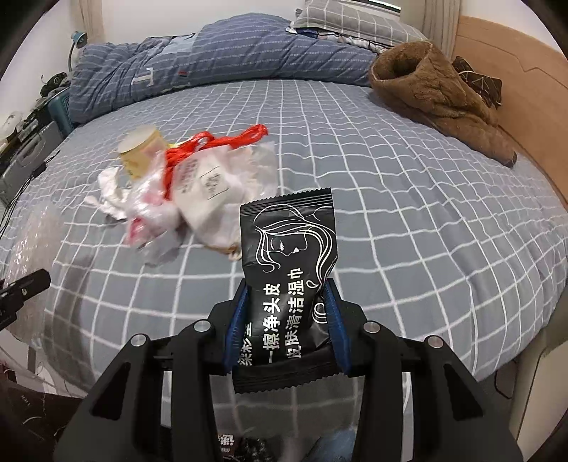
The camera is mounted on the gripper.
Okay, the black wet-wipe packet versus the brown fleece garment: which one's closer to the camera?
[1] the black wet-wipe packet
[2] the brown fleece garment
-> 1
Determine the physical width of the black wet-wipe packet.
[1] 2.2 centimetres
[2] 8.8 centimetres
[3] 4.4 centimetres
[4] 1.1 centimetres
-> 3
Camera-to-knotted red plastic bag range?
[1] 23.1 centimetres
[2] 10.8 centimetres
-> 1
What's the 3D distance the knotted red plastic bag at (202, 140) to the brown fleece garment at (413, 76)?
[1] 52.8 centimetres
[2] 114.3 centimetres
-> 1
